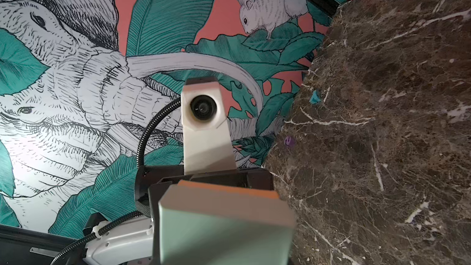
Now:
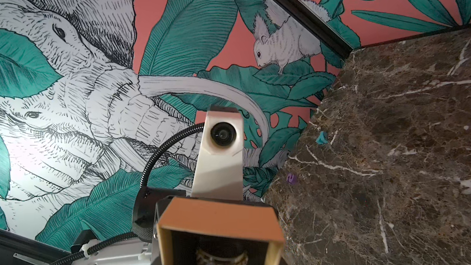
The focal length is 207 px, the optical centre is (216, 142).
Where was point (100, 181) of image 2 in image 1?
[102, 169]
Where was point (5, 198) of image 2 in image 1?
[13, 196]
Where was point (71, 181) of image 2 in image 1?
[74, 172]
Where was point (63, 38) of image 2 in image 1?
[43, 26]
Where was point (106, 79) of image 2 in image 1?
[94, 64]
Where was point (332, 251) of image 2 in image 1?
[332, 199]
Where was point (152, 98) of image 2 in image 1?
[143, 79]
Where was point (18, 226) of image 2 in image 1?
[30, 222]
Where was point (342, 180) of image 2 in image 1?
[337, 134]
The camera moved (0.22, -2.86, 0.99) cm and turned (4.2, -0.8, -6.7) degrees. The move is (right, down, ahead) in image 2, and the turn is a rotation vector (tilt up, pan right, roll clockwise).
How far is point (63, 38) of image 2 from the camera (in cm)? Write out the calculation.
Match in image 1: (43, 26)
Lens distortion: small, but non-square pixels can throw off triangulation
Depth ~ 53.0 cm
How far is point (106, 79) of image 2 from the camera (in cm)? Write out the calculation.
Match in image 1: (94, 64)
Lens distortion: small, but non-square pixels can throw off triangulation
Depth ~ 57.1 cm
